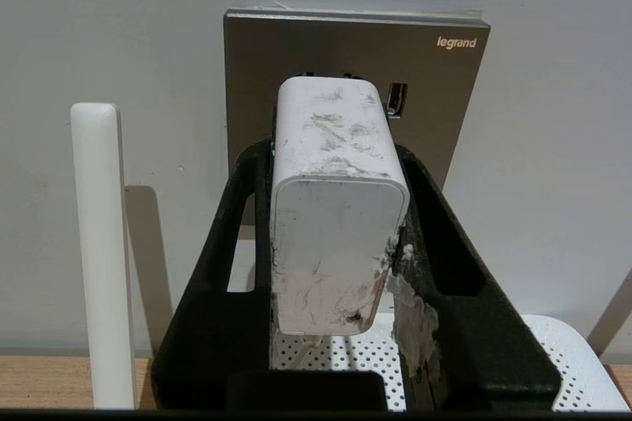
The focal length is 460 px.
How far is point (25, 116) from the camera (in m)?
0.172
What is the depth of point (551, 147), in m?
0.185
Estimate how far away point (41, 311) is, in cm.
22.8
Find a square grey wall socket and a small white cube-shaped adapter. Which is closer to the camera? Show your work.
Square grey wall socket: at (412, 52), depth ~ 15.4 cm
Small white cube-shaped adapter: at (340, 196), depth ~ 9.7 cm
Depths: 9.7 < 15.4
Closer: small white cube-shaped adapter
